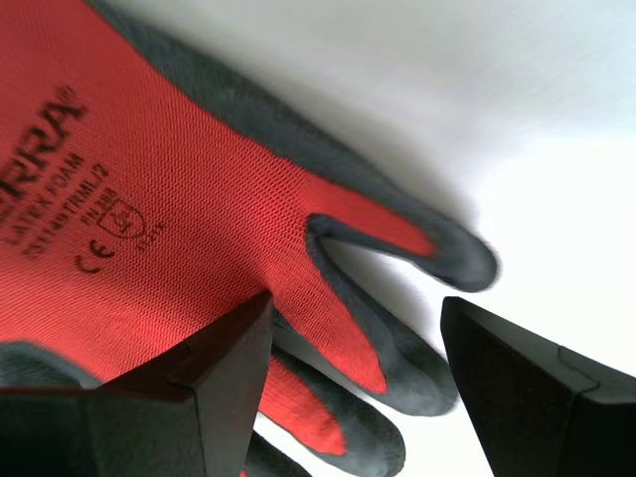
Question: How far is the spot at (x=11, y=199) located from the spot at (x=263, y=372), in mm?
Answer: 71 millimetres.

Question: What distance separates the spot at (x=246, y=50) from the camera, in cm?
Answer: 9.4 centimetres.

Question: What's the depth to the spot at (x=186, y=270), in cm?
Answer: 10.1 centimetres.

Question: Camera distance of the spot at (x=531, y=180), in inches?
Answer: 4.6 inches.

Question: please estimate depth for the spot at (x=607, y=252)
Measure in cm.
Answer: 13.1 centimetres.

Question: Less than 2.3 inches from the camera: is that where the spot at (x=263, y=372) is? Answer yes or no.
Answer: No.

